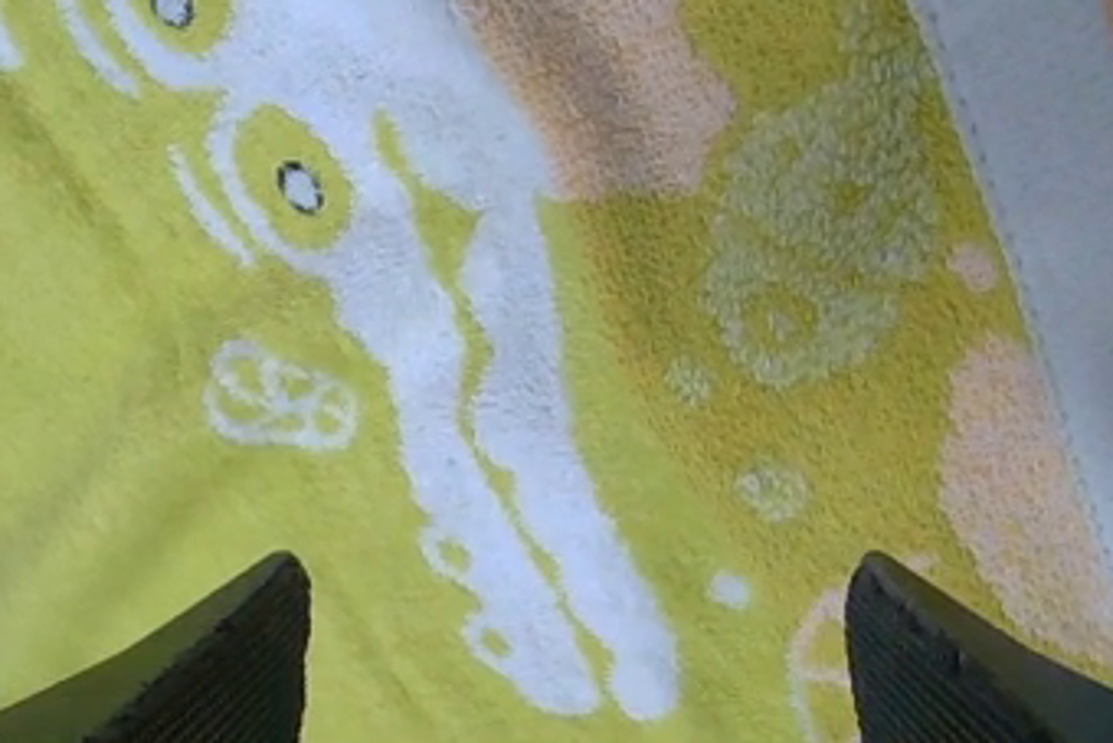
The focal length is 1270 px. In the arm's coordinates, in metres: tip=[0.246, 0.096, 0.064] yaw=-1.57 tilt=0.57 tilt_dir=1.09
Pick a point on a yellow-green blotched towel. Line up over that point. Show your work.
Yellow-green blotched towel: pixel (482, 122)
Spot straight below the gripper: (754, 375)
Offset right in the picture ≈ -0.045 m
Offset up in the picture ≈ 0.031 m
Picture right, in the arm's axes = (cos(yaw), sin(yaw)) = (cos(-1.57), sin(-1.57)) = (0.001, -1.000)
Picture up, in the arm's axes = (-sin(yaw), cos(yaw)) = (1.000, 0.001)
Move = offset right × picture right + offset up × picture up = -0.045 × (0.001, -1.000) + 0.031 × (1.000, 0.001) = (0.031, 0.045) m
Target = tip + move = (0.246, 0.096) + (0.031, 0.045) = (0.277, 0.141) m
Length of the move = √(0.031² + 0.045²) = 0.055 m
Lined up already (within 0.02 m)? 0.055 ≥ 0.02, so no
